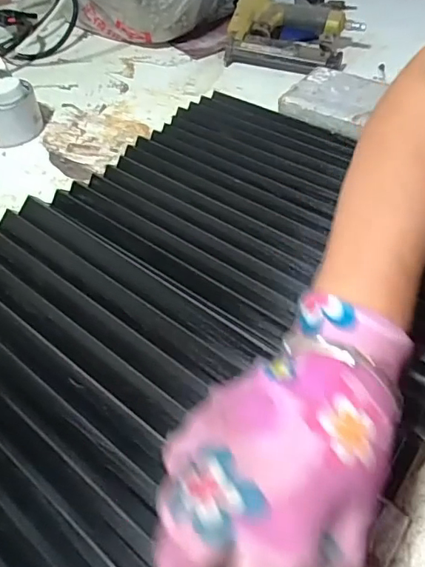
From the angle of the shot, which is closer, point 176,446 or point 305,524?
point 305,524

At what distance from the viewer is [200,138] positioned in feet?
1.896

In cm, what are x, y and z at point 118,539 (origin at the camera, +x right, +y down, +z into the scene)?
(-5.3, 14.1, 30.9)

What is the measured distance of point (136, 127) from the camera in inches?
26.69

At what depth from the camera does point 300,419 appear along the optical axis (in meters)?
0.235

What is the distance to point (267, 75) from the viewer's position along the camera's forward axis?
0.769 m

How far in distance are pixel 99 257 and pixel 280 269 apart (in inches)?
6.30

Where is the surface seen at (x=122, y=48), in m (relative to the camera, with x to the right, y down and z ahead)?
(-0.157, -0.410, 0.843)

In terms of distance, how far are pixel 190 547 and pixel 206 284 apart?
0.234m

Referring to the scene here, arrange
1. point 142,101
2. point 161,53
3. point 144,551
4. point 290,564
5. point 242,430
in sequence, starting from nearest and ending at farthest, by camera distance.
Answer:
point 290,564, point 242,430, point 144,551, point 142,101, point 161,53

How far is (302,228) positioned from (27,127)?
410 mm

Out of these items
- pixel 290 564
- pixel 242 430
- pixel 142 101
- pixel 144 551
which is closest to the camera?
pixel 290 564

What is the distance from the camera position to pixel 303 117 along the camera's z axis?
1.950 feet

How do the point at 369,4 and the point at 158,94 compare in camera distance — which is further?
the point at 369,4

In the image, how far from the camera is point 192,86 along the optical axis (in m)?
0.750

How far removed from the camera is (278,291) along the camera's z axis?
430 mm

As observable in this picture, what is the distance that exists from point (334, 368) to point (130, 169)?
37.0 centimetres

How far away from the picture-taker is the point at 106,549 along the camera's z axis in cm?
30.5

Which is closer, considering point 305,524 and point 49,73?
point 305,524

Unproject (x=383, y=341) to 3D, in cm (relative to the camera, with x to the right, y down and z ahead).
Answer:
(8.2, 2.7, 25.4)

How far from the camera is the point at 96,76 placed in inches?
30.83

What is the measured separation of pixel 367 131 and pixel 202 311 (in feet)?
0.601

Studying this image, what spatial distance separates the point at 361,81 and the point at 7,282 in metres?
0.465
